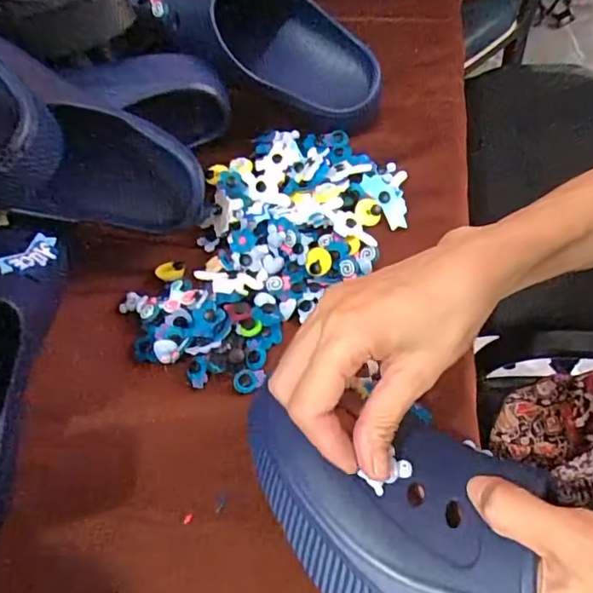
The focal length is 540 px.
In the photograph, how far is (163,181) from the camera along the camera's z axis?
1.494ft

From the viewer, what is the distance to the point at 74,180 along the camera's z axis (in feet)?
1.440

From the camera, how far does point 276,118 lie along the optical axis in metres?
0.569

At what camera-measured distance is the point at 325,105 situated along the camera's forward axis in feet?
1.791

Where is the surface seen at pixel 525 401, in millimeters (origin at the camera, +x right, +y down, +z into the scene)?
(217, 100, 488)

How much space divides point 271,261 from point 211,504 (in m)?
0.205

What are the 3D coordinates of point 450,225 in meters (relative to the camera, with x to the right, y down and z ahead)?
(0.144, -0.066, 0.489)

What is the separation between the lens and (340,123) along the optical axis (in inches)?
22.36

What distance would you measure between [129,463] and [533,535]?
0.300 metres

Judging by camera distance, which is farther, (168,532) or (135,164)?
(135,164)

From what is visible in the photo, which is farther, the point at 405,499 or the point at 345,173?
the point at 345,173

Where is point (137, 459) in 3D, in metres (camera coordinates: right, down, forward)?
(-0.117, 0.122, 0.415)

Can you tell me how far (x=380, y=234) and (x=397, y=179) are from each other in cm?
6.6

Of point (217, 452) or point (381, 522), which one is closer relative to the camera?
point (381, 522)

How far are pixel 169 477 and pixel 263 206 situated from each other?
24.9 cm

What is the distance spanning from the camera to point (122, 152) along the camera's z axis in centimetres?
43.4

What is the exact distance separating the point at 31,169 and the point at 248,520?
30.5 centimetres

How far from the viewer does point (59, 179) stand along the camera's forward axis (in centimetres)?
43.6

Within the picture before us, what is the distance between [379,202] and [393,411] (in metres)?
0.282

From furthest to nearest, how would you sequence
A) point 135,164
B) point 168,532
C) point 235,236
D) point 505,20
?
point 505,20 → point 235,236 → point 135,164 → point 168,532

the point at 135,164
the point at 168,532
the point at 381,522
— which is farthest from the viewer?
the point at 135,164

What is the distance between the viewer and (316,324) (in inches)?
9.96

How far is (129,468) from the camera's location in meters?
0.414
